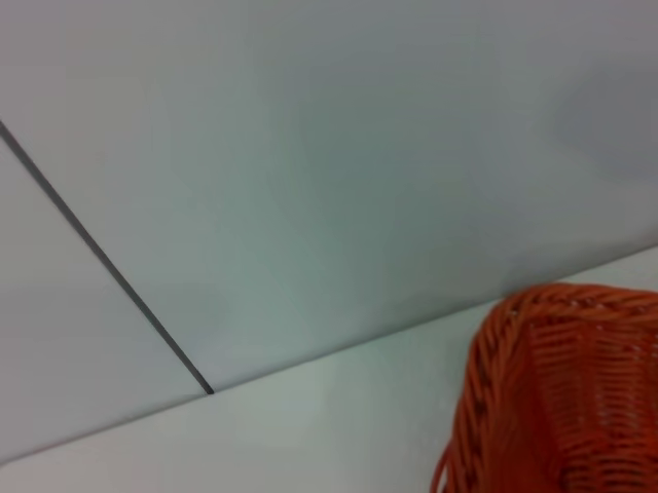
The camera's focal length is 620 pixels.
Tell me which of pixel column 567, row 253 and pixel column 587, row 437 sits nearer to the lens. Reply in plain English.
Comparing how far pixel column 567, row 253 and pixel column 587, row 437 are from the camera, the nearer is pixel column 587, row 437.
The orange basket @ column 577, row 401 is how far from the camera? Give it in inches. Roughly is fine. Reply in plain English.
The orange basket @ column 577, row 401 is at a depth of 13 inches.
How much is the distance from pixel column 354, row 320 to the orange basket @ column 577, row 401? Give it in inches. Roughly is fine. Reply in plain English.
The real-world distance between pixel column 354, row 320 and the orange basket @ column 577, row 401 is approximately 5 inches.
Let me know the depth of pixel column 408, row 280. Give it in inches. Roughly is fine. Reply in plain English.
The photo places pixel column 408, row 280 at a depth of 15 inches.
